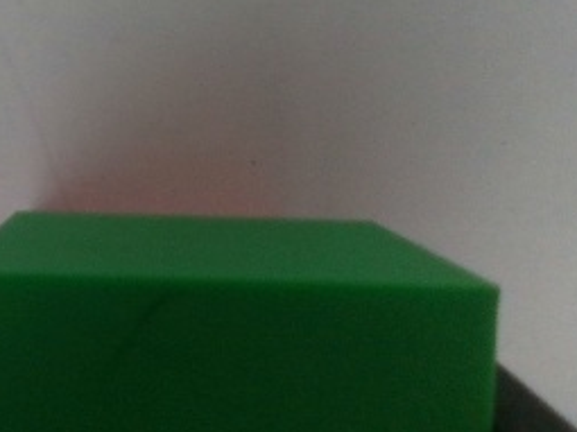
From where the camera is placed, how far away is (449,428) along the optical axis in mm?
108

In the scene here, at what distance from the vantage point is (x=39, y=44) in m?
0.184

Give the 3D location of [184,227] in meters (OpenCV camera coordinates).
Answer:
(-0.016, 0.002, 0.159)

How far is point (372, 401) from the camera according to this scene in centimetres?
10.3

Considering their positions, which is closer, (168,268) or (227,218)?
(168,268)

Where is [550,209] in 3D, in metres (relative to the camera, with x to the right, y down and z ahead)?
(0.049, -0.002, 0.204)

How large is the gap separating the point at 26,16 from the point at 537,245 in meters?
0.106

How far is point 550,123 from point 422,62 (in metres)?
0.027

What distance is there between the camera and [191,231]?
0.509ft

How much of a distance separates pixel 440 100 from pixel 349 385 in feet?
0.348

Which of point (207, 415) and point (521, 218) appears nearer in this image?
point (207, 415)

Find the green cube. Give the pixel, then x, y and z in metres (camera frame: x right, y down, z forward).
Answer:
(216, 383), at (-0.007, 0.016, 0.100)

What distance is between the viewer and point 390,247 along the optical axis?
0.472 feet

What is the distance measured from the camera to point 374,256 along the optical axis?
0.130m

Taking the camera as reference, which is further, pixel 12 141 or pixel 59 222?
pixel 12 141

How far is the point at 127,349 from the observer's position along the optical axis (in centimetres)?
9.8

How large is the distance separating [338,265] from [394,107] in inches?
3.42

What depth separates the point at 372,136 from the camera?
0.646 ft
